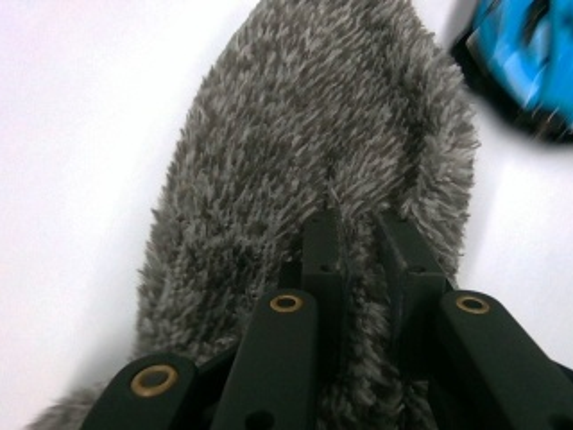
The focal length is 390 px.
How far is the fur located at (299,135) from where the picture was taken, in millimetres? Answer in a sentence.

The camera sees the fur located at (299,135) at a depth of 96 mm.

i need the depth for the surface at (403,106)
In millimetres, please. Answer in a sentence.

The range from the camera to the surface at (403,106) is 101 mm.

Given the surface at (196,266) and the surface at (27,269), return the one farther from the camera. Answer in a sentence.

Of the surface at (196,266) and the surface at (27,269), the more remote from the camera is the surface at (27,269).

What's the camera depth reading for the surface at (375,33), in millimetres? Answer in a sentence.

The surface at (375,33) sits 102 mm from the camera.

